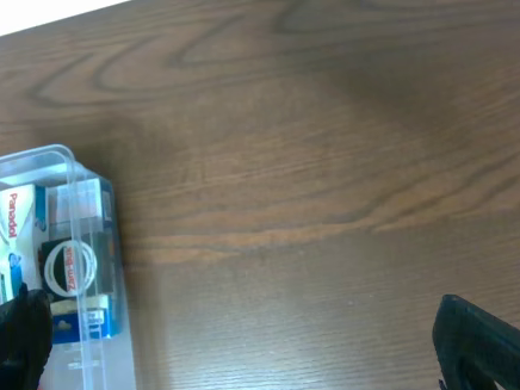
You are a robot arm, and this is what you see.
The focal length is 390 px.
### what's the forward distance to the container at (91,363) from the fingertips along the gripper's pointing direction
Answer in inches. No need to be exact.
8

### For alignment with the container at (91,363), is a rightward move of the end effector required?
No.

